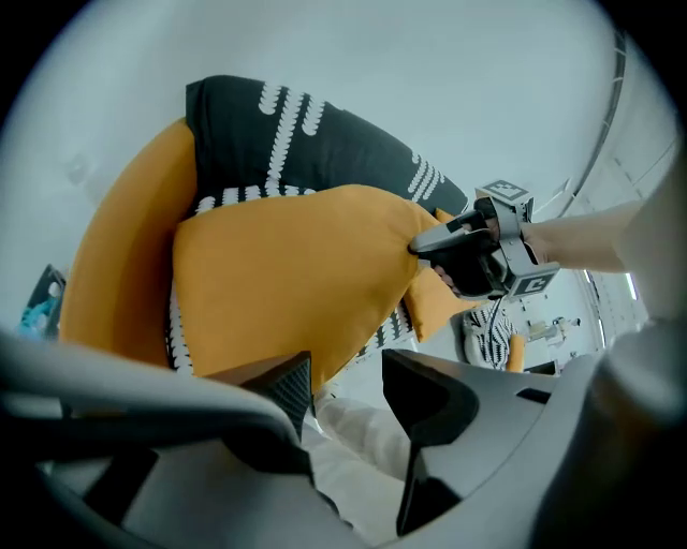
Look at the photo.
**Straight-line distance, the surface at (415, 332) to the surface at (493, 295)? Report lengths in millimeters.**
About 279 millimetres apart.

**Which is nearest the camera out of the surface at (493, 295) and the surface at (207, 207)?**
Looks like the surface at (493, 295).

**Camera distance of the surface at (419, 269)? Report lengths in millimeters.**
Approximately 216 millimetres.

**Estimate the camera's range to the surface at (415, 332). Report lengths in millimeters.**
About 412 millimetres from the camera.

